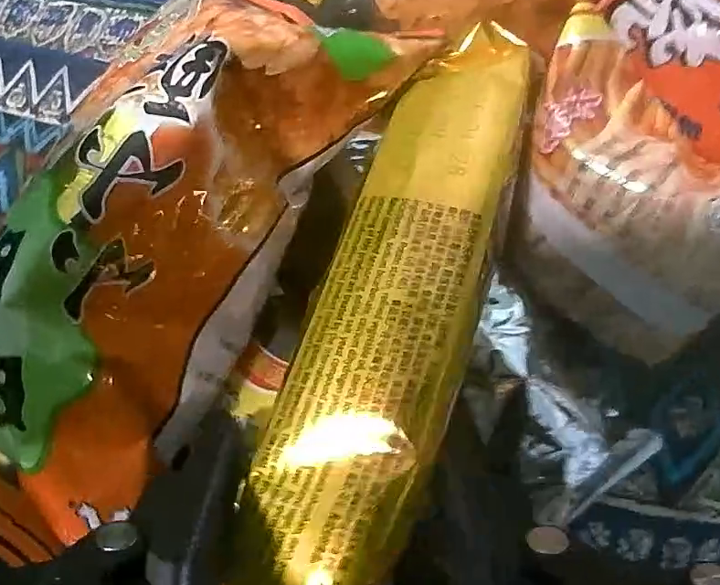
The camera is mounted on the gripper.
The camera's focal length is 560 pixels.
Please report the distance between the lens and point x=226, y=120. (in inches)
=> Around 4.0 in.
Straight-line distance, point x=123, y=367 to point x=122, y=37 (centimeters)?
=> Just about 15.0 cm.
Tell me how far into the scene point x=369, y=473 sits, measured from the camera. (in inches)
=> I'd say 3.6 in.
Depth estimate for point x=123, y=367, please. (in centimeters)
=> About 10.0 cm.
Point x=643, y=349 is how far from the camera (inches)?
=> It's roughly 4.9 in from the lens.
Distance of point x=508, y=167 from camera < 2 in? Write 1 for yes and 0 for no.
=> 0
